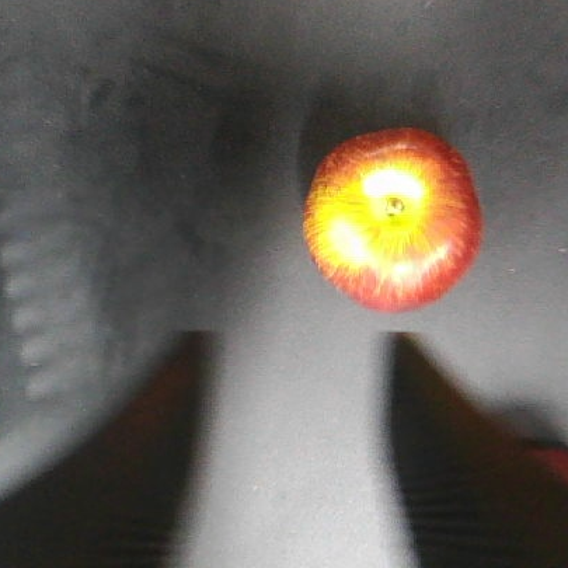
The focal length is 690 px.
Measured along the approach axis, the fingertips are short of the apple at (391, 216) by 0.142 metres.
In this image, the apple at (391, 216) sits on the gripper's right.
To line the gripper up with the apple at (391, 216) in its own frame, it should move 0.038 metres to the right and 0.025 metres down.
